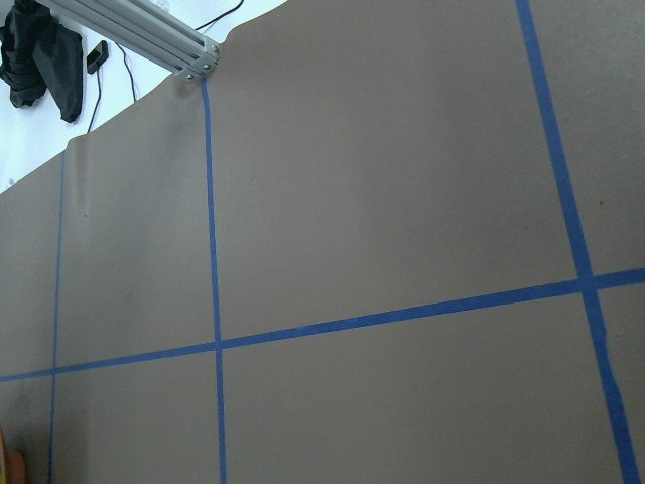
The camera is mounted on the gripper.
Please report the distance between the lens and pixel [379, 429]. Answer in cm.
Around 41.6cm.
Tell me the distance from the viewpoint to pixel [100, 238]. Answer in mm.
Its depth is about 747mm.
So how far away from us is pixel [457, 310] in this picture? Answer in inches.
Somewhere near 15.4in.
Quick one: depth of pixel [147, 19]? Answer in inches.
It's roughly 21.6in from the lens.
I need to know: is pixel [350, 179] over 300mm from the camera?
Yes.
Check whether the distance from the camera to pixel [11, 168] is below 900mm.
No.
